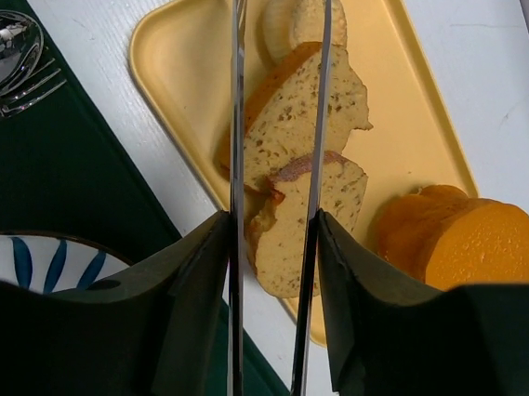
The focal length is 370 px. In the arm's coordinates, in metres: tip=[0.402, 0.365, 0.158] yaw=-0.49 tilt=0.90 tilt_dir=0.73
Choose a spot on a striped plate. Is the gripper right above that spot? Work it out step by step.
Striped plate: pixel (43, 265)
Going straight down, the gripper lands at: (212, 190)
Gap right in the picture ≈ -0.105 m
Gap up in the picture ≈ -0.043 m
Picture right, in the arm's axes = (cos(yaw), sin(yaw)) = (cos(-0.49), sin(-0.49)) = (0.882, -0.471)
Picture up, in the arm's axes = (-sin(yaw), cos(yaw)) = (0.471, 0.882)
Move = gap right × picture right + gap up × picture up = -0.105 × (0.882, -0.471) + (-0.043) × (0.471, 0.882) = (-0.113, 0.012) m
Target = tip + move = (0.402, 0.365) + (-0.113, 0.012) = (0.289, 0.377) m
Length of the move = √((-0.113)² + 0.012²) = 0.114 m
Lined up (within 0.02 m)? 0.114 ≥ 0.02, so no
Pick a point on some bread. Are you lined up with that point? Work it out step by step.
Bread: pixel (276, 231)
Going straight down, the gripper lands at: (212, 190)
Gap right in the picture ≈ 0.036 m
Gap up in the picture ≈ -0.024 m
Picture right, in the arm's axes = (cos(yaw), sin(yaw)) = (cos(-0.49), sin(-0.49)) = (0.882, -0.471)
Picture up, in the arm's axes = (-sin(yaw), cos(yaw)) = (0.471, 0.882)
Move = gap right × picture right + gap up × picture up = 0.036 × (0.882, -0.471) + (-0.024) × (0.471, 0.882) = (0.020, -0.038) m
Target = tip + move = (0.402, 0.365) + (0.020, -0.038) = (0.422, 0.327) m
Length of the move = √(0.020² + (-0.038)²) = 0.043 m
Lined up (within 0.02 m)? 0.043 ≥ 0.02, so no
